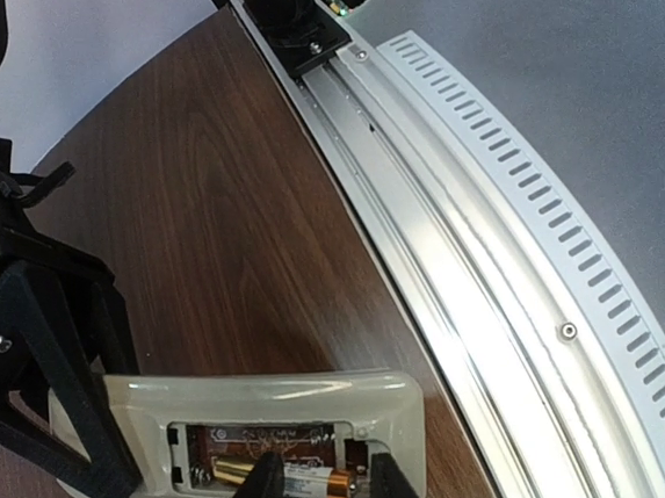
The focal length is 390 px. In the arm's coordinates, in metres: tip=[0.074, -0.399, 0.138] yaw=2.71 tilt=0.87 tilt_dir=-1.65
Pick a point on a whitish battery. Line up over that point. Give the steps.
Whitish battery: at (318, 483)
Spot straight below the gripper: (336, 466)
Gap right in the image: about -0.005 m
Gap up in the image: about -0.004 m
Image right, in the arm's axes = (cos(yaw), sin(yaw)) = (cos(2.71), sin(2.71)) = (-0.908, 0.418)
Image up, in the arm's axes = (-sin(yaw), cos(yaw)) = (-0.418, -0.908)
Move = gap right * image right + gap up * image up = -0.005 * (-0.908, 0.418) + (-0.004) * (-0.418, -0.908) = (0.006, 0.002) m
Target = tip + move = (0.074, -0.399) + (0.006, 0.002) = (0.080, -0.397) m
Distance to move = sqrt(0.006^2 + 0.002^2) = 0.006 m
Already lined up (within 0.02 m)? 0.006 < 0.02, so yes
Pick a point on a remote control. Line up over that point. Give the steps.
Remote control: at (290, 396)
Spot straight below the gripper: (336, 466)
Gap right in the image: about -0.013 m
Gap up in the image: about 0.021 m
Image right, in the arm's axes = (cos(yaw), sin(yaw)) = (cos(2.71), sin(2.71)) = (-0.908, 0.418)
Image up, in the arm's axes = (-sin(yaw), cos(yaw)) = (-0.418, -0.908)
Move = gap right * image right + gap up * image up = -0.013 * (-0.908, 0.418) + 0.021 * (-0.418, -0.908) = (0.003, -0.025) m
Target = tip + move = (0.074, -0.399) + (0.003, -0.025) = (0.077, -0.424) m
Distance to move = sqrt(0.003^2 + (-0.025)^2) = 0.025 m
Already lined up (within 0.02 m)? 0.025 >= 0.02, so no
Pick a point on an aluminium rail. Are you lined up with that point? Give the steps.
Aluminium rail: at (486, 257)
Spot straight below the gripper: (336, 466)
Gap right in the image: about 0.052 m
Gap up in the image: about 0.104 m
Image right, in the arm's axes = (cos(yaw), sin(yaw)) = (cos(2.71), sin(2.71)) = (-0.908, 0.418)
Image up, in the arm's axes = (-sin(yaw), cos(yaw)) = (-0.418, -0.908)
Move = gap right * image right + gap up * image up = 0.052 * (-0.908, 0.418) + 0.104 * (-0.418, -0.908) = (-0.091, -0.073) m
Target = tip + move = (0.074, -0.399) + (-0.091, -0.073) = (-0.017, -0.472) m
Distance to move = sqrt((-0.091)^2 + (-0.073)^2) = 0.117 m
Lined up (within 0.02 m)? 0.117 >= 0.02, so no
